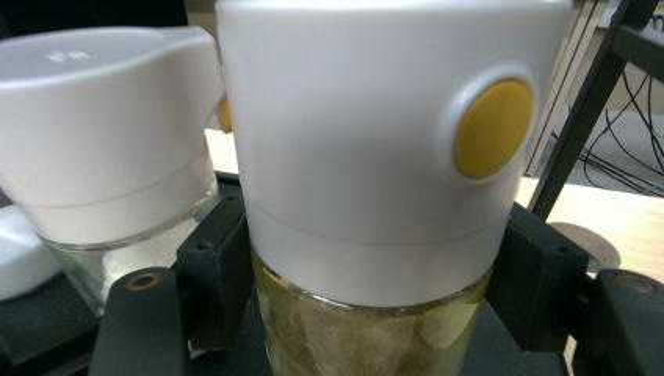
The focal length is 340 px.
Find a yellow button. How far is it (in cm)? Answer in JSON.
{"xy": [497, 118], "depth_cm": 3.7}
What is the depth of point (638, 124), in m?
1.67
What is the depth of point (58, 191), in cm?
9.0
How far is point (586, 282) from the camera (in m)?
0.07
